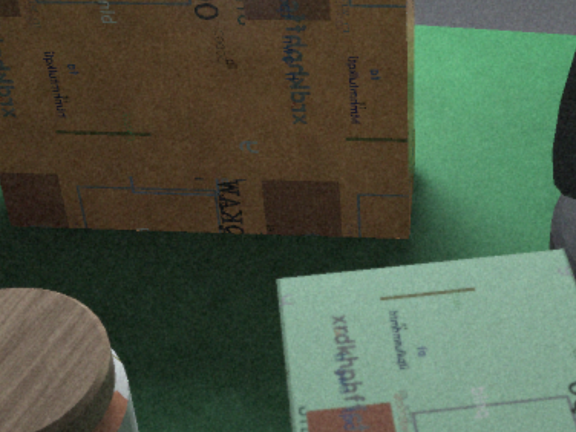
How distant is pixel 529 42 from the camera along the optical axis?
75.4cm

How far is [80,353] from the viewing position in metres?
0.406

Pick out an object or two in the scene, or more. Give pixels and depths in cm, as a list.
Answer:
- jar (19,431): 38.5 cm
- box (193,57): 57.9 cm

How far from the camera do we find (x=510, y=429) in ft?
0.900

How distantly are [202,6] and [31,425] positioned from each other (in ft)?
0.766

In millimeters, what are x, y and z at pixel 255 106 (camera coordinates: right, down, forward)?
(-15, -49, 593)

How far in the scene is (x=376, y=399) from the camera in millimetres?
283

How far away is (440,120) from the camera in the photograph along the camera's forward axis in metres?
0.704

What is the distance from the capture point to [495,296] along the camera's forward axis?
0.304 m

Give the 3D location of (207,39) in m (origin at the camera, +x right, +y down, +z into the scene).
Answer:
(-0.035, -0.076, 0.572)

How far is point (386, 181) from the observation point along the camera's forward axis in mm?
612

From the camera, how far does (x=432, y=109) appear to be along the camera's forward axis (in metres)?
0.712
